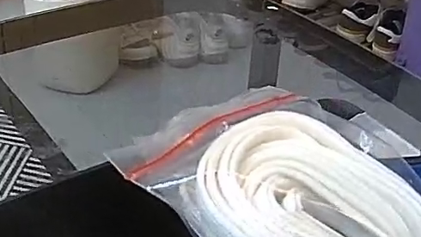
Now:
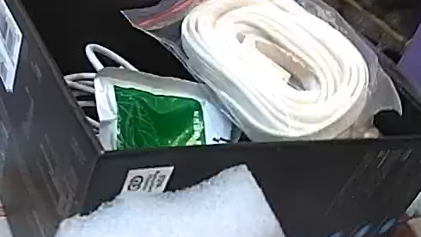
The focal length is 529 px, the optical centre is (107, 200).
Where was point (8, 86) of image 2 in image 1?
out of view
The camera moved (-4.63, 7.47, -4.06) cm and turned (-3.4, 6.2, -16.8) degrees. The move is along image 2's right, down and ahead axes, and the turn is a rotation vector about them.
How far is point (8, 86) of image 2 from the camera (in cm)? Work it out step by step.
In image 1: out of view, so can't triangulate
Depth ≈ 17.8 cm
